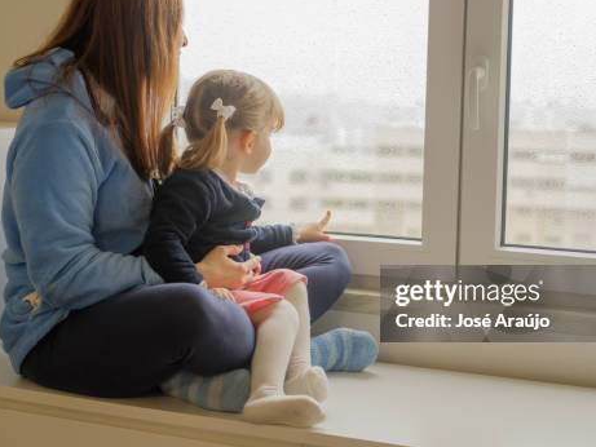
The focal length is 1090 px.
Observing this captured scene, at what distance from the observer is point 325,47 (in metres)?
1.96

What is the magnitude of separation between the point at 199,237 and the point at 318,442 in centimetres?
38

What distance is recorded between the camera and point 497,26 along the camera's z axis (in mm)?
1813

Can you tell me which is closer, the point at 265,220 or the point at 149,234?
the point at 149,234

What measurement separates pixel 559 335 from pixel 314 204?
1.66ft

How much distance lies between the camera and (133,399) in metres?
1.68

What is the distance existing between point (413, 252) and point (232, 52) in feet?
1.67

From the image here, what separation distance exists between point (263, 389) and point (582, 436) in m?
0.47

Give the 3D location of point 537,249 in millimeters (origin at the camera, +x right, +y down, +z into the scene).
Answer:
(411, 46, 1863)

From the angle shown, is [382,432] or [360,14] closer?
[382,432]

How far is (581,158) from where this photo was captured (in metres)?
1.80

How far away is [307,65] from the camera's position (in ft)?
6.49

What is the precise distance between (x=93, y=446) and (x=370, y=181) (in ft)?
2.21

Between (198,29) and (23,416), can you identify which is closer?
(23,416)

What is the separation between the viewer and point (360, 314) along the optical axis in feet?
6.49

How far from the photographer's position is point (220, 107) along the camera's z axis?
168 cm

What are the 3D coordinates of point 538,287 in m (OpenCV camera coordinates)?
(0.41, 0.11, 1.86)

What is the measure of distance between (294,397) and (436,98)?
623mm

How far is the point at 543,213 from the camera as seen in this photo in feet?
6.04

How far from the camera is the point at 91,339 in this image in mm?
1630

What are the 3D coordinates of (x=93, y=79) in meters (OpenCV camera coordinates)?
(-0.32, -0.22, 1.68)
